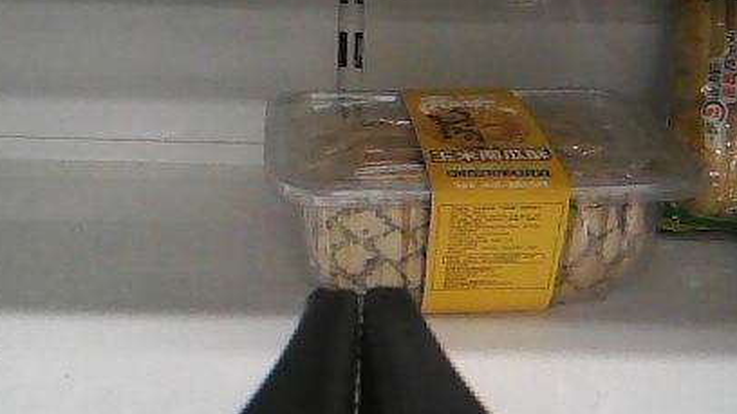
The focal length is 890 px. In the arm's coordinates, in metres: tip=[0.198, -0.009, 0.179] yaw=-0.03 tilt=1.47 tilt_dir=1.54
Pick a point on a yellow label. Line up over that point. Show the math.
Yellow label: pixel (501, 187)
Where the gripper would land: below the picture
Gap right in the picture ≈ 0.079 m
Gap up in the picture ≈ 0.304 m
Picture right, in the arm's axes = (cos(yaw), sin(yaw)) = (cos(-0.03), sin(-0.03)) = (1.000, -0.030)
Picture up, in the arm's axes = (-sin(yaw), cos(yaw)) = (0.030, 1.000)
Move = gap right · picture right + gap up · picture up = 0.079 · (1.000, -0.030) + 0.304 · (0.030, 1.000) = (0.088, 0.302) m
Target = tip + move = (0.198, -0.009) + (0.088, 0.302) = (0.286, 0.293) m
Distance to move = √(0.088² + 0.302²) = 0.315 m
Lined up before the move (within 0.02 m)? 0.315 ≥ 0.02, so no
